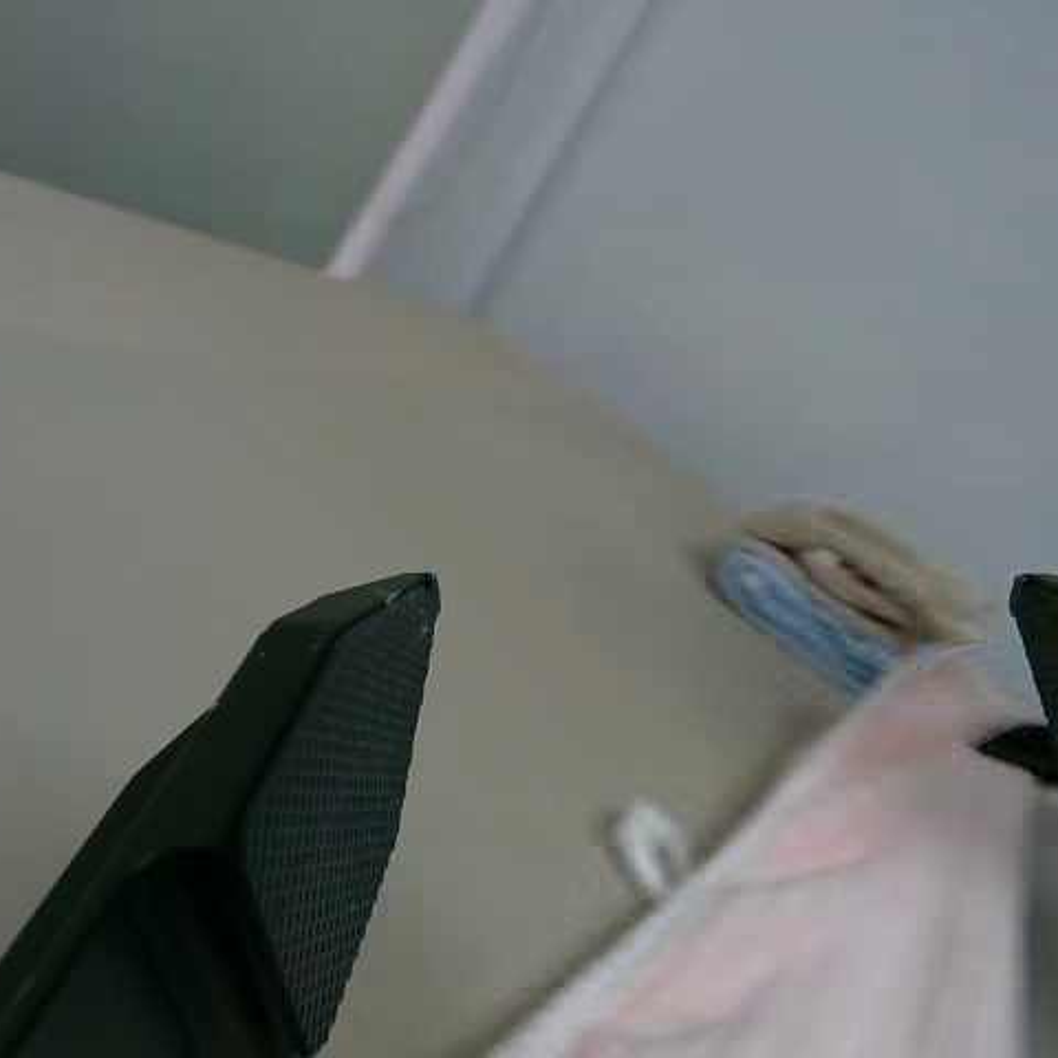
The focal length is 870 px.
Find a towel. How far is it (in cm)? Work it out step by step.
Location: (759, 585)
Edge pixels: (782, 642), (818, 595)
Apparent span = sqrt((818 - 782)**2 + (642 - 595)**2) = 59 px
Physical span ~ 3.7 cm
Depth = focal length * physical span / apparent span = 870 * 3.7 / 59 = 54.6 cm
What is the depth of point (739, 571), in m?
0.55
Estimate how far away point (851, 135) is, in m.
0.80
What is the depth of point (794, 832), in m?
0.32
